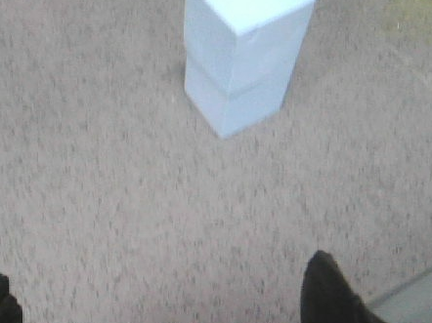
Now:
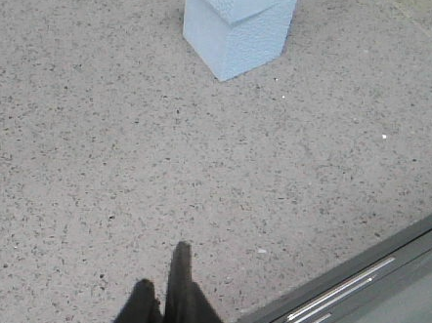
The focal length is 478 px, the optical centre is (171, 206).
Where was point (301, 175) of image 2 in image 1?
[298, 232]
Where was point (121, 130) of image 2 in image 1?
[126, 189]
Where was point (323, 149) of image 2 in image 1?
[319, 206]
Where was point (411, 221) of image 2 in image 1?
[404, 278]
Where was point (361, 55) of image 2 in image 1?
[357, 106]
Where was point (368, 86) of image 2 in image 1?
[365, 139]
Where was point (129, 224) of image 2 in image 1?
[134, 286]
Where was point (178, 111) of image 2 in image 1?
[180, 169]
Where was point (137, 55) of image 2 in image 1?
[141, 111]
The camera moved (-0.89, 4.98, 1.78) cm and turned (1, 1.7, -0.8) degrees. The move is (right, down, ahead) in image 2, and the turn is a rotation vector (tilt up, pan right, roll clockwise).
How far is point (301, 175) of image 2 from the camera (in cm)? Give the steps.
In image 1: (298, 232)
Lens distortion: small
With the camera's turn undone = (298, 232) rotated by (-1, -1.7, 0.8) degrees = (283, 242)
Parallax in y = 242 - 175 = 67 px
Pixels from centre = 242 - 206 = 36 px
Depth = (focal length * move down - pixels from centre * move ahead) / parallax = (478 * 4.98 - 36 * 1.78) / 67 = (2380.44 - 64.08) / 67 = 2316.36 / 67 = 34.6 cm
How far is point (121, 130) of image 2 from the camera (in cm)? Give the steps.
In image 1: (126, 189)
Lens distortion: small
With the camera's turn undone = (126, 189) rotated by (-1, -1.7, 0.8) degrees = (112, 197)
Parallax in y = 197 - 130 = 67 px
Pixels from centre = 197 - 206 = -9 px
Depth = (focal length * move down - pixels from centre * move ahead) / parallax = (478 * 4.98 - (-9) * 1.78) / 67 = (2380.44 - (-16.02)) / 67 = 2396.46 / 67 = 35.8 cm
